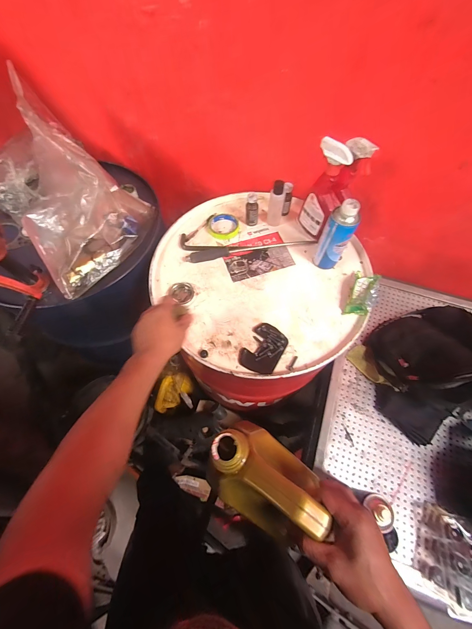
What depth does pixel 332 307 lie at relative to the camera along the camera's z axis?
66.9cm

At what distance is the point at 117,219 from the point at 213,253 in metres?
0.282

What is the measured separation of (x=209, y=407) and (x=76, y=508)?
3.001ft

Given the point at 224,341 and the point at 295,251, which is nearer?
the point at 224,341

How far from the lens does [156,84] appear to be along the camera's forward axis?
0.705 metres

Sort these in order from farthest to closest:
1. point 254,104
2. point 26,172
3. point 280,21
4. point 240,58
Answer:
point 26,172
point 254,104
point 240,58
point 280,21

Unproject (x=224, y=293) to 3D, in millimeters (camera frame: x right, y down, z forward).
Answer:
(-30, -53, 686)

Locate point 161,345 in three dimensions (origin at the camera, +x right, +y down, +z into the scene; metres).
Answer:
(-0.123, 0.050, 0.440)

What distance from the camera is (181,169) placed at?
89.2cm

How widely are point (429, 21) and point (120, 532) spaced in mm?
1838

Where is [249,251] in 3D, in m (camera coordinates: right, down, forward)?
(0.038, -0.176, 0.741)

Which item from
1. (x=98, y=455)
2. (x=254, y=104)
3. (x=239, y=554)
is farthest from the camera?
(x=239, y=554)

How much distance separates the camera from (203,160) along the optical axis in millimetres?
848

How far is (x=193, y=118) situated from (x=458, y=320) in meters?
1.017

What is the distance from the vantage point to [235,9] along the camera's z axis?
530mm

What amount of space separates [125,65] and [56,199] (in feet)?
1.263

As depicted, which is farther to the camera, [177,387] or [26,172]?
[177,387]

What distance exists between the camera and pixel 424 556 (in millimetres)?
628

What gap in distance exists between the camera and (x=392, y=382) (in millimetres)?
832

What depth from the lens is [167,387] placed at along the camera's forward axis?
1.178 m

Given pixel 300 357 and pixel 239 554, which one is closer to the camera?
pixel 300 357

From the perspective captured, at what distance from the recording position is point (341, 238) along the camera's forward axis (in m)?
0.606

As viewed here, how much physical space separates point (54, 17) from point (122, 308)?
74.8cm
